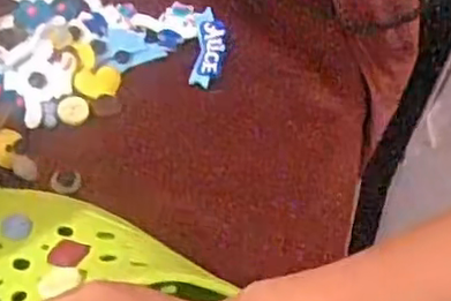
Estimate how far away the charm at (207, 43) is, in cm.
52.4
